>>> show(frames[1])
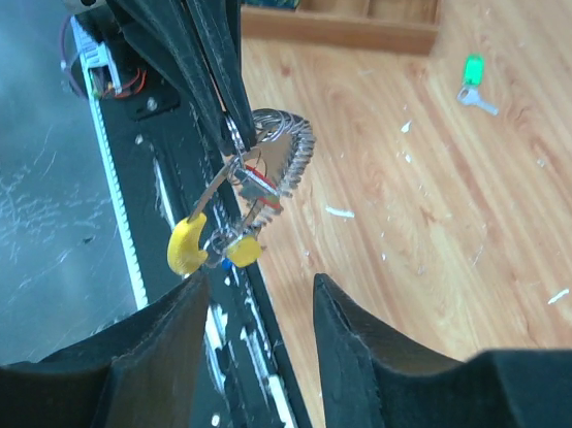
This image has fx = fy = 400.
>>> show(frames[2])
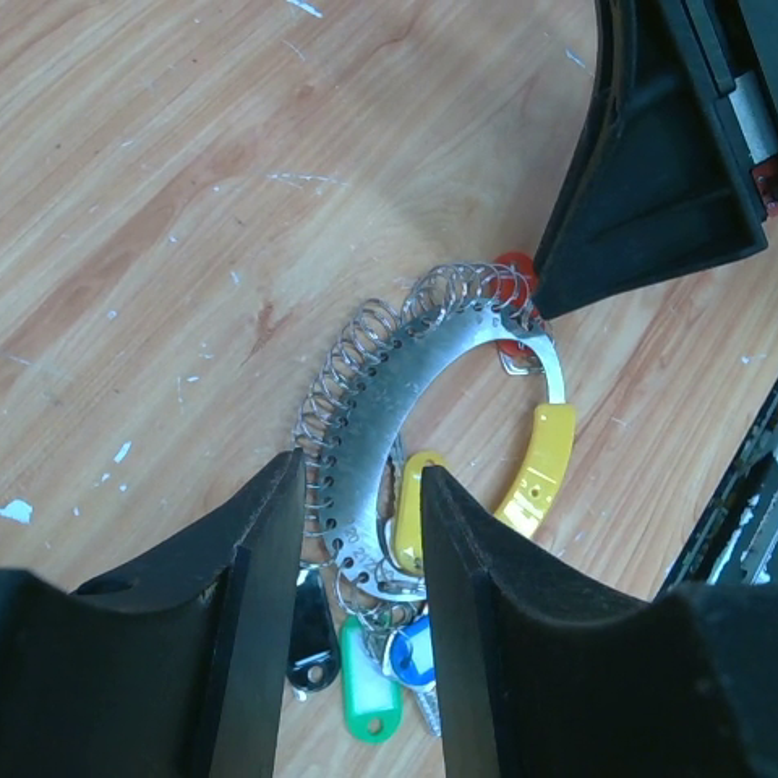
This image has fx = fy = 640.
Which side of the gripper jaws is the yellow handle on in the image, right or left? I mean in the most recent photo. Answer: Right.
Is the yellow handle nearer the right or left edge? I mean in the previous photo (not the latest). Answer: Left.
